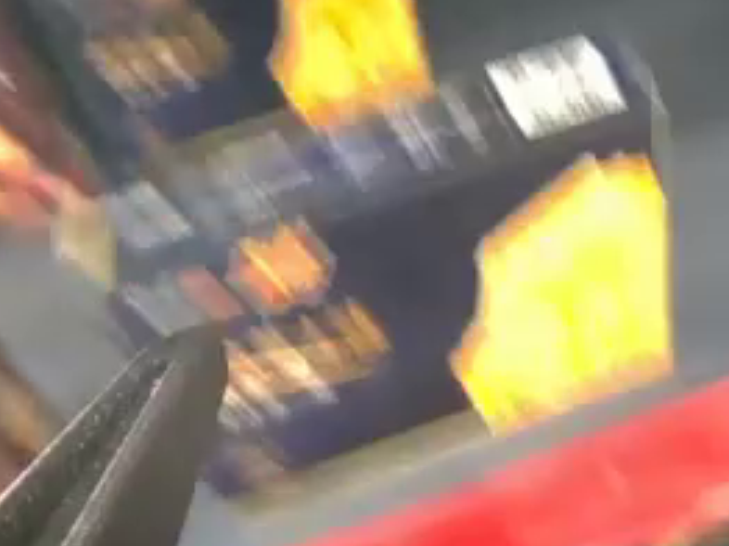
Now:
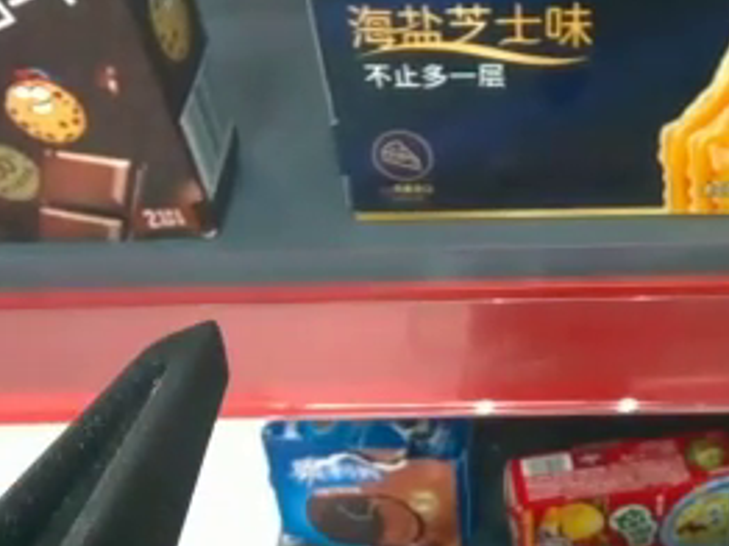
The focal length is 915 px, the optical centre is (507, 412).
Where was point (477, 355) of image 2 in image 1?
out of view
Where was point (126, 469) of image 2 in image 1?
on the gripper
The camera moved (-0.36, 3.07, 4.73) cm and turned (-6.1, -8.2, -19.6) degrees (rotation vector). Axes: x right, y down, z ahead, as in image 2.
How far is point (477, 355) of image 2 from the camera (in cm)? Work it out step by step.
In image 1: out of view, so can't triangulate
Estimated depth ≈ 25.5 cm
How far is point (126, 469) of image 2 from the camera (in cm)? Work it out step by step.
In image 1: it moves with the camera, so can't triangulate
Estimated depth ≈ 9.6 cm
